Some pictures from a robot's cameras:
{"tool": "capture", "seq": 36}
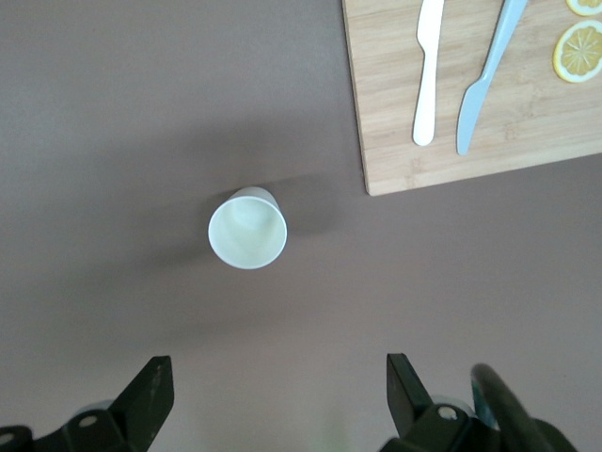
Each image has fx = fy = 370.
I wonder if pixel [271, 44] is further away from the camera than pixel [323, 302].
no
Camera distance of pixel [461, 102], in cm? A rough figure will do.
39cm
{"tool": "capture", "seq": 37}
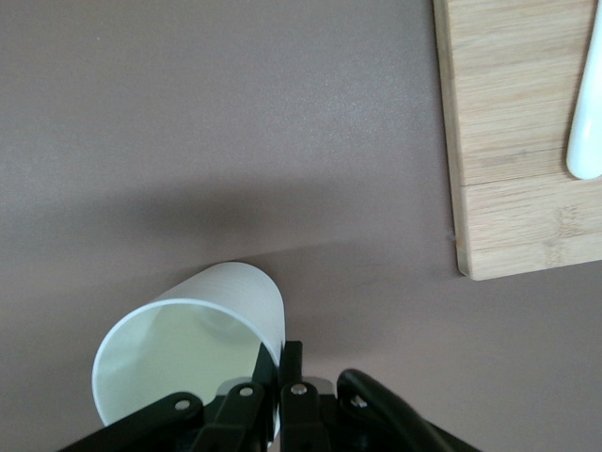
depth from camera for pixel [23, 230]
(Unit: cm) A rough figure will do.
20cm
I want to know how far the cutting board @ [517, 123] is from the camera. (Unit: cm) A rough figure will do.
19cm
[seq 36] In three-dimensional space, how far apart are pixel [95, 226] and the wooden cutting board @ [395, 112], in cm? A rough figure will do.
37cm
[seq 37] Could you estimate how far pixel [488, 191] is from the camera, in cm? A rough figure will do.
20cm
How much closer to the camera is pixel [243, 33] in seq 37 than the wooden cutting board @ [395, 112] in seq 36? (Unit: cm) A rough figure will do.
20cm
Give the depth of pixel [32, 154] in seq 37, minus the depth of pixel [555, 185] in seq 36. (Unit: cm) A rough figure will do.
-25cm
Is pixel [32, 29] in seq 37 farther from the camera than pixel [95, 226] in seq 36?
no
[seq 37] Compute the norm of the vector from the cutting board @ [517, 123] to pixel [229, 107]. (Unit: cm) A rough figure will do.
15cm
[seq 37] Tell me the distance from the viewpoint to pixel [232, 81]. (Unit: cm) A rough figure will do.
20cm
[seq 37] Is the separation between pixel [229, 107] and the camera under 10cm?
no
